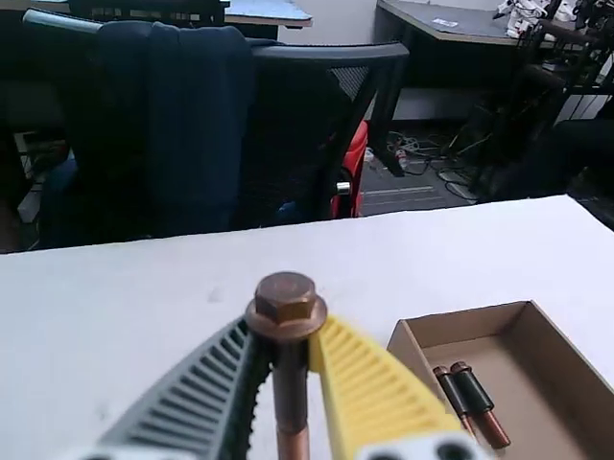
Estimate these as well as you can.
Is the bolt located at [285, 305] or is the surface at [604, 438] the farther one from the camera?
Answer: surface at [604, 438]
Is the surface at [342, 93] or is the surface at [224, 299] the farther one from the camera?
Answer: surface at [342, 93]
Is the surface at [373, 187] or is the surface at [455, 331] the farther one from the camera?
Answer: surface at [373, 187]
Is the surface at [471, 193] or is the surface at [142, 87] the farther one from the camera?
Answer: surface at [471, 193]
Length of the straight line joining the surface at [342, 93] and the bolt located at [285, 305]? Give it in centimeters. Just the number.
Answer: 64.7
